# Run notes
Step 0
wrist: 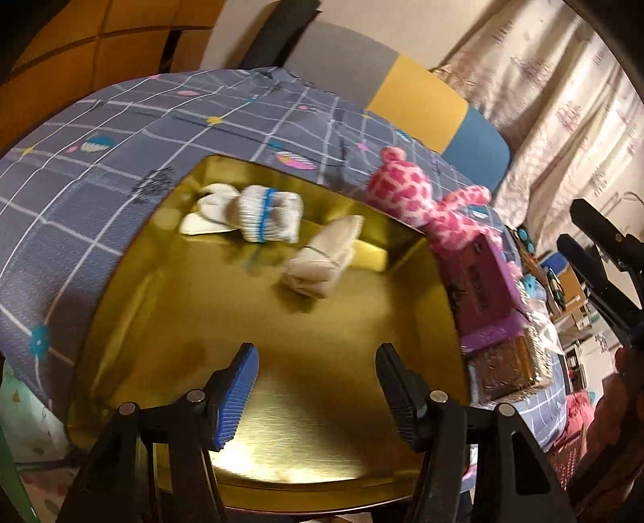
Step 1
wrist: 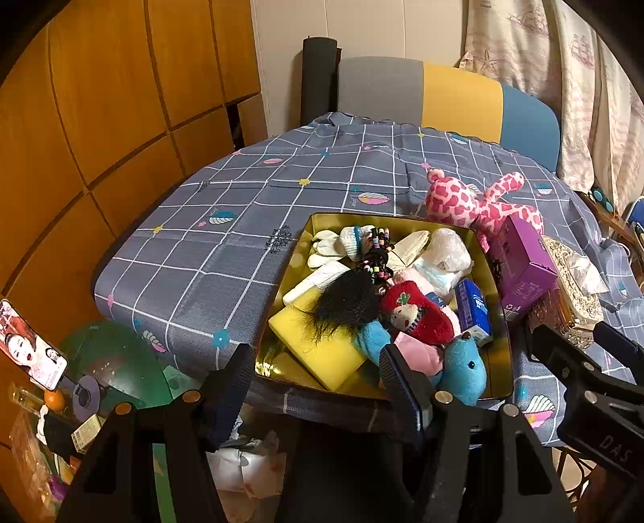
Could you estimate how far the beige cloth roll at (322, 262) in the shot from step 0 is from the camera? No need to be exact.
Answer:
22 centimetres
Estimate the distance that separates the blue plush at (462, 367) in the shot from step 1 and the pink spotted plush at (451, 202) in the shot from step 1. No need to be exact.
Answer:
27 centimetres
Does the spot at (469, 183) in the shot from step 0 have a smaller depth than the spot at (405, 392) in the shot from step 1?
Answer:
no
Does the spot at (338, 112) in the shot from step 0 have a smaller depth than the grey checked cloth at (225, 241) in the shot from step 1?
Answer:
no
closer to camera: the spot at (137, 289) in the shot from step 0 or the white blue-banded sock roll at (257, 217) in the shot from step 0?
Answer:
the spot at (137, 289) in the shot from step 0
